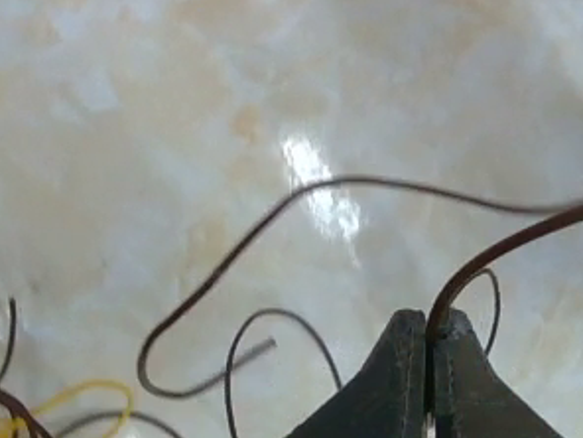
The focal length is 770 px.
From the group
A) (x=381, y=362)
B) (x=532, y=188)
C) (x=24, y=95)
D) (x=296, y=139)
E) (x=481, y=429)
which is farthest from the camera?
(x=532, y=188)

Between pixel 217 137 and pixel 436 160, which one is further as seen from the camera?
pixel 436 160

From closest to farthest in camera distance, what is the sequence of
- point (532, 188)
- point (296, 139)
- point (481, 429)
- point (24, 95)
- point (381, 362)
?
point (481, 429) < point (381, 362) < point (24, 95) < point (296, 139) < point (532, 188)

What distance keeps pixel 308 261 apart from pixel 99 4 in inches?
4.86

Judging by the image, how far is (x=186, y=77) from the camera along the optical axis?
0.31 meters

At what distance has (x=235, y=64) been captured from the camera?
31.2cm

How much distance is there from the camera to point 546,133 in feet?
1.14

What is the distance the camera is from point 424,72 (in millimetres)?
334

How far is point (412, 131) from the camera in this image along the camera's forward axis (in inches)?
12.99

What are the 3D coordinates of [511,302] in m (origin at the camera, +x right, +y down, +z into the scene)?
(0.099, 0.038, 0.336)

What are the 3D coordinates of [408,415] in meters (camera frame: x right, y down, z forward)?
(0.014, 0.024, 0.091)

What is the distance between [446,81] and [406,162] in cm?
4.2

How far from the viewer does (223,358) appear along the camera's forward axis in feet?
0.99

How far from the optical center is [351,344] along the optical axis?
0.32m

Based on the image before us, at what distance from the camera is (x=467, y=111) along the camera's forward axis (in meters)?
0.34

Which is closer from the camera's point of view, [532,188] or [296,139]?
[296,139]

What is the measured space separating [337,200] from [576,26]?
151 millimetres

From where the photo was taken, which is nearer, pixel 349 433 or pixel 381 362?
pixel 349 433

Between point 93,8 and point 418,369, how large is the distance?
23.3cm

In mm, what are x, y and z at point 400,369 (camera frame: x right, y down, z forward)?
(15, 21, 107)

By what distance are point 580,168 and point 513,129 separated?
4.1 centimetres

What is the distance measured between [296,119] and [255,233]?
1.95 inches

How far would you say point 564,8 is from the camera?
357 millimetres
